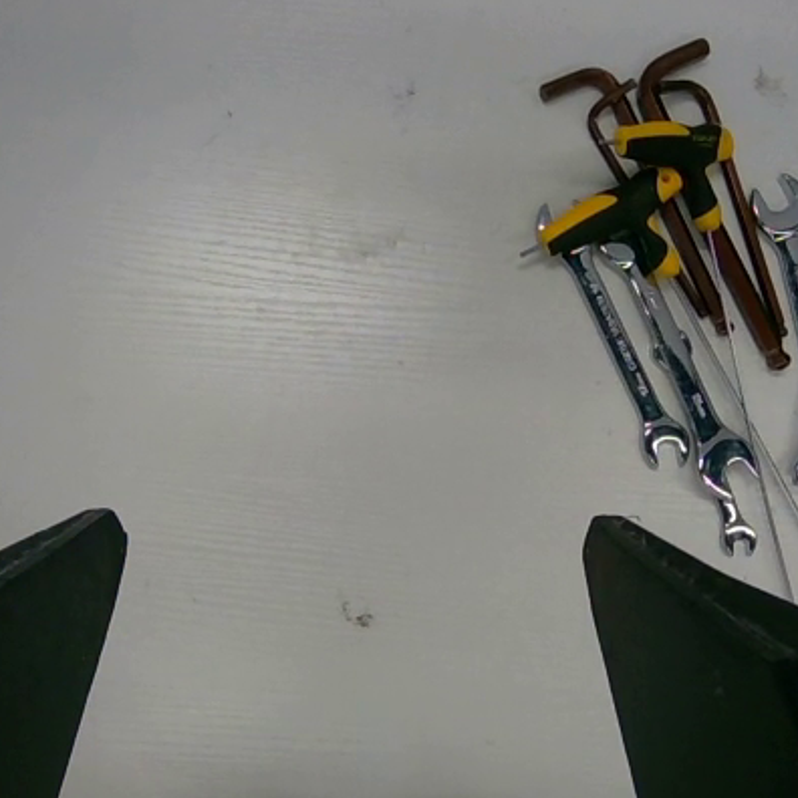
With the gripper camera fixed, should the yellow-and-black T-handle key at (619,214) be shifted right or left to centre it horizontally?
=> left
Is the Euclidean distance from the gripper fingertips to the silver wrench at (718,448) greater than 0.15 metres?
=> yes
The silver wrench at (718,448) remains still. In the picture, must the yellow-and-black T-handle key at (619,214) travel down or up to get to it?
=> down
